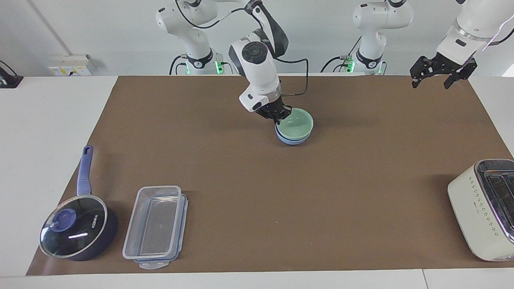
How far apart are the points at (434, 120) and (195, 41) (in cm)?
106.1
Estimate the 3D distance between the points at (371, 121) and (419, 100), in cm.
25.4
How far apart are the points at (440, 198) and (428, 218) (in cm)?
9.4
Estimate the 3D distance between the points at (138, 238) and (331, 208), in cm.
60.1
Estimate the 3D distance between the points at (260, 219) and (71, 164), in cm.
70.3
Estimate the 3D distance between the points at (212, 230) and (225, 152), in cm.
27.8
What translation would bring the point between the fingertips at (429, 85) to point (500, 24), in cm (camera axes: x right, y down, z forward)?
2.0, -8.6, -22.8
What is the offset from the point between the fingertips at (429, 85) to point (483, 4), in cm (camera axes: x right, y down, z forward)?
-2.6, -11.6, -24.7
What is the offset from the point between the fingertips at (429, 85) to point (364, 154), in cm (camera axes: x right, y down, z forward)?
-11.2, 21.8, 24.7
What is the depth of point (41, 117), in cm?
107.9
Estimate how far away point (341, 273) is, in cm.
78.2
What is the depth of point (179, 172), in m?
0.960
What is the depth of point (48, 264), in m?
0.778
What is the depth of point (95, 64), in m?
1.922
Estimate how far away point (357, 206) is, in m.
0.902
